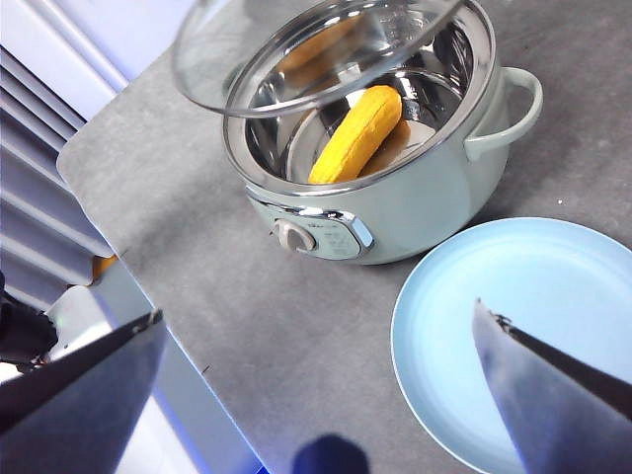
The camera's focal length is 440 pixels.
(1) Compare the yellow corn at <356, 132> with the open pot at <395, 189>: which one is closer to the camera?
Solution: open pot
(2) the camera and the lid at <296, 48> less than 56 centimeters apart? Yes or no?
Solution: yes
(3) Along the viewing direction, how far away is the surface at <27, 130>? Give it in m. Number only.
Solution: 1.365
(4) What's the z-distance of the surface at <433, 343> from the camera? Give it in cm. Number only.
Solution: 36.9
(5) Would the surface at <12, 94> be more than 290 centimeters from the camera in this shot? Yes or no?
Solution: no
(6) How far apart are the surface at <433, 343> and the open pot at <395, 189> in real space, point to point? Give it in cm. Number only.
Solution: 13.8
